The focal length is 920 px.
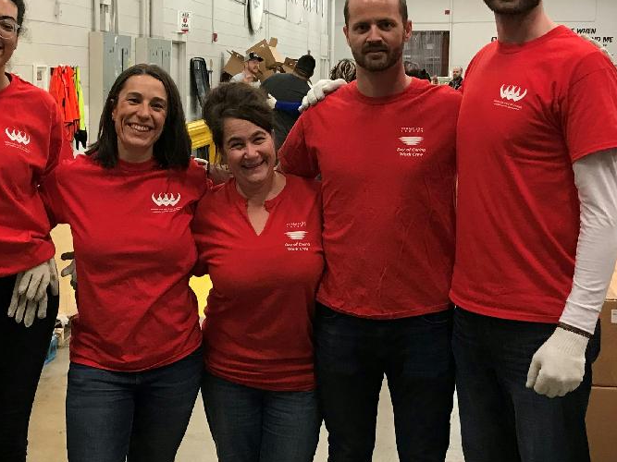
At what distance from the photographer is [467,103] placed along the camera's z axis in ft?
6.98

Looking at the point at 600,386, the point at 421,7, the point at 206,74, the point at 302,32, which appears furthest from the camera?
the point at 421,7

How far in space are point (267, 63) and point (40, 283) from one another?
8930mm

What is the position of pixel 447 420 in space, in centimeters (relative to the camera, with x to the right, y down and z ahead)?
(33, 46, 231)

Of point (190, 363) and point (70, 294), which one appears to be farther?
point (70, 294)

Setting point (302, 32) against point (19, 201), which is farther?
point (302, 32)

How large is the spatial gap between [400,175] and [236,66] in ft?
28.8

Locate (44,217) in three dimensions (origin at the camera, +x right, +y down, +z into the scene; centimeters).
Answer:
(-68, -3, 229)

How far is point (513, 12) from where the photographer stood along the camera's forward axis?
6.86 ft

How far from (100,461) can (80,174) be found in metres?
0.69

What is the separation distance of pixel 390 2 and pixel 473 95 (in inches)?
11.3

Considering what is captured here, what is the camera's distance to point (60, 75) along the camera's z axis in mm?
7147

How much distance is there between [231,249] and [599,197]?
2.70 ft

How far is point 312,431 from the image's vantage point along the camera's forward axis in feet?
7.52

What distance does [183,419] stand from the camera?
2.27 meters

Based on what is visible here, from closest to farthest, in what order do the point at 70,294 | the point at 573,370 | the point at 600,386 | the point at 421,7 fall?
1. the point at 573,370
2. the point at 600,386
3. the point at 70,294
4. the point at 421,7

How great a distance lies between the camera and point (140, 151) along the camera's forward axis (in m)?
2.21

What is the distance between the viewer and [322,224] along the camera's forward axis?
227 cm

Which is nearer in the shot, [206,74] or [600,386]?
[600,386]

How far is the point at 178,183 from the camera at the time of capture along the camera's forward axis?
2.24 metres

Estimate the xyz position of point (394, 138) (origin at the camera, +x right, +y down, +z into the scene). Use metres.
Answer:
(0.20, -0.22, 2.15)

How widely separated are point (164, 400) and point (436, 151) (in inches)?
34.5

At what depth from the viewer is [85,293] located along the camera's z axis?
2161 mm
